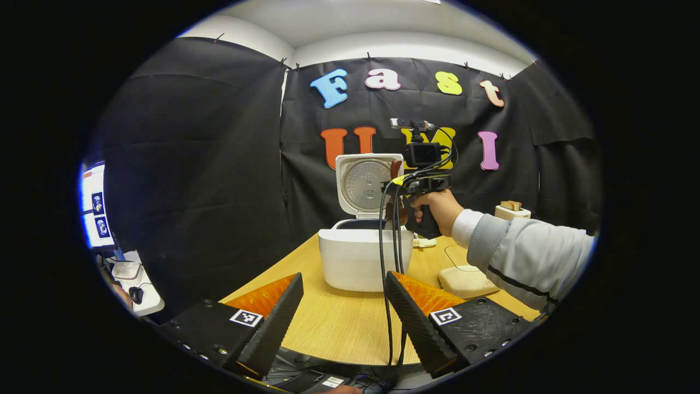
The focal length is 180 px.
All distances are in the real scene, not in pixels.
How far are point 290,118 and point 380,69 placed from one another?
67.1 centimetres

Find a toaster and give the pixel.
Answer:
(511,210)

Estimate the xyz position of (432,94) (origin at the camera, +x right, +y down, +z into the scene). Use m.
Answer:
(0.485, -0.702, 0.760)

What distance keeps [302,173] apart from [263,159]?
0.243m

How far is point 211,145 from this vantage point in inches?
21.50

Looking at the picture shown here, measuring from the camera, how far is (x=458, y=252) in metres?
0.530

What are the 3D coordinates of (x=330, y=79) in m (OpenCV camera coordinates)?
(-0.122, -0.862, 0.845)

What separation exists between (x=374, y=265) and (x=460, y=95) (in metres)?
1.152

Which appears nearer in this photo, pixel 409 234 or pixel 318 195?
pixel 409 234

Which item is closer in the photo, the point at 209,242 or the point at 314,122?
the point at 209,242

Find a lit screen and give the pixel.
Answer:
[93,202]

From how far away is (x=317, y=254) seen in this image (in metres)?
0.587

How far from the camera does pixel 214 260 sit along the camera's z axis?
1.867ft

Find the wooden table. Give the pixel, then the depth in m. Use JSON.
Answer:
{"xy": [339, 328], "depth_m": 0.240}

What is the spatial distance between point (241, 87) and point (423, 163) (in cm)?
96.5

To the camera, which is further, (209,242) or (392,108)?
(392,108)

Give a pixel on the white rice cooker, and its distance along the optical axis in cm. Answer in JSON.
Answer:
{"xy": [364, 262], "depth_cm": 33.6}

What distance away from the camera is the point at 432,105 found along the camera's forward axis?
78.2cm

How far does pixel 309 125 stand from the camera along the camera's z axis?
91.4 centimetres

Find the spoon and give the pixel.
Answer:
[390,211]

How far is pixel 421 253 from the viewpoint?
57.2 cm

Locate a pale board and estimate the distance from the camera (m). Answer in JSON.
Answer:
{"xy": [465, 279], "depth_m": 0.335}

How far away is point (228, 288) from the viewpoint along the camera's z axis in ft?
1.969
